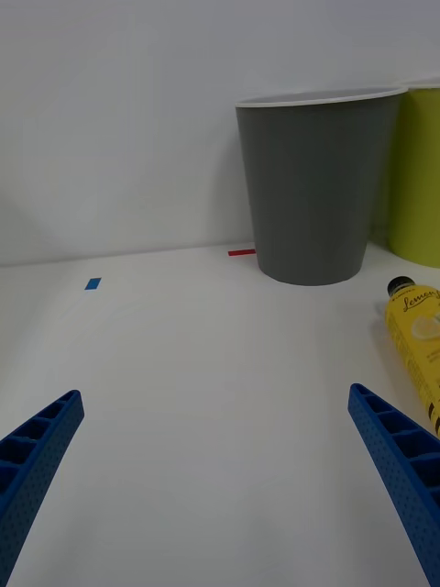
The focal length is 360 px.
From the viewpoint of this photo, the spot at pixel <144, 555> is 229 mm away.
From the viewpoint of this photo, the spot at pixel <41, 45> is 493 mm away.
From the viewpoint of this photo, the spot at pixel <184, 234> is 638 mm away.
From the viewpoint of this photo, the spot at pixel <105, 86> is 521 mm away.
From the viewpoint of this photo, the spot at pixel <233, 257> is 599 mm away.
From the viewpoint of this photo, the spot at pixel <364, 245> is 501 mm away.
